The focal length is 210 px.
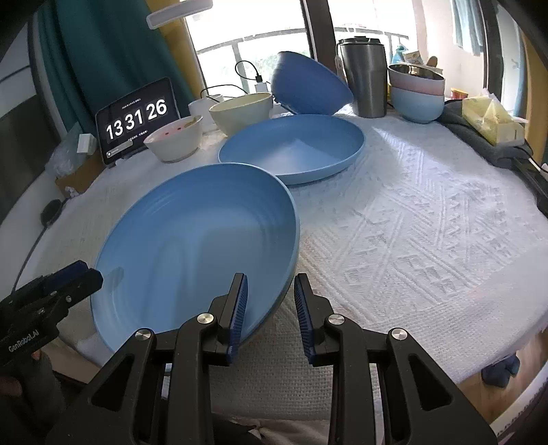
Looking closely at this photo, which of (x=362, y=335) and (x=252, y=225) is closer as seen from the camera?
(x=362, y=335)

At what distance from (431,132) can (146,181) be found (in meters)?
0.511

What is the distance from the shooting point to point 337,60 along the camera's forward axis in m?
0.298

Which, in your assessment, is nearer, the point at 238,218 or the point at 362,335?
the point at 362,335

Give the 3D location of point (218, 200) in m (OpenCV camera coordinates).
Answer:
(-0.054, -0.024, 0.212)

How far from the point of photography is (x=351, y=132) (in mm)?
260

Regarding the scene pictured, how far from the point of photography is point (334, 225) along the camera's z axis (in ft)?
0.572

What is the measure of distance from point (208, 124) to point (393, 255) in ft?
1.540

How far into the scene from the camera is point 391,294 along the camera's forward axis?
11.9 cm

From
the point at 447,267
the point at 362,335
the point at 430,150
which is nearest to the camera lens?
the point at 362,335

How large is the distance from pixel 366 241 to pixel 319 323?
0.328 feet

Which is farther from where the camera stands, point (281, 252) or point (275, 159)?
point (275, 159)

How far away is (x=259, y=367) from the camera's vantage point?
0.106 meters

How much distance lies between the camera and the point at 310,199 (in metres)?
0.204

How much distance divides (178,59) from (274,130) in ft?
1.199

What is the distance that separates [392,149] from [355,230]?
0.166 meters

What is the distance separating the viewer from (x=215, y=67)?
1.547 meters

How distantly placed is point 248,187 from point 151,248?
0.119 meters

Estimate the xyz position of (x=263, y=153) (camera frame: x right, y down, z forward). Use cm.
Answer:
(-1.1, -9.8, 28.6)

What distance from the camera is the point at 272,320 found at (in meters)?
0.128

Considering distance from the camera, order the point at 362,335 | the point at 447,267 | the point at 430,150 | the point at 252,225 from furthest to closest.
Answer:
the point at 430,150
the point at 252,225
the point at 447,267
the point at 362,335

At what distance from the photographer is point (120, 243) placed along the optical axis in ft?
0.581

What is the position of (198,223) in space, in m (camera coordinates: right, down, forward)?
(-0.074, 0.000, 0.206)
